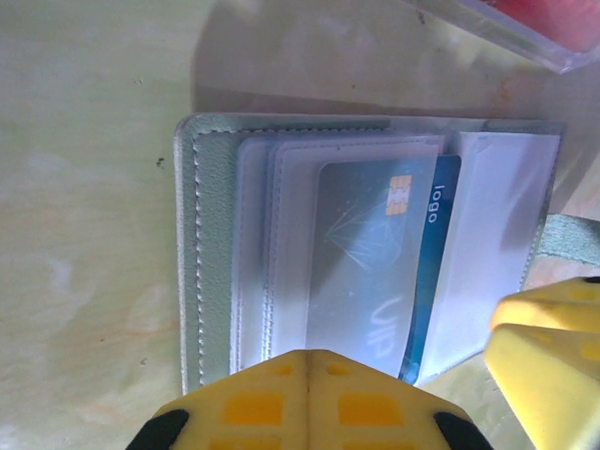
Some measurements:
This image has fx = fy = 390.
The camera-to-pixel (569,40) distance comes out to 13.1 cm.
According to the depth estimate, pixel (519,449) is 28.2 cm from the camera.
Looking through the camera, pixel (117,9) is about 6.7 cm away.
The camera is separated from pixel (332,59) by 9.3 cm.
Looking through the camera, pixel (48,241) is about 7.3 cm away.
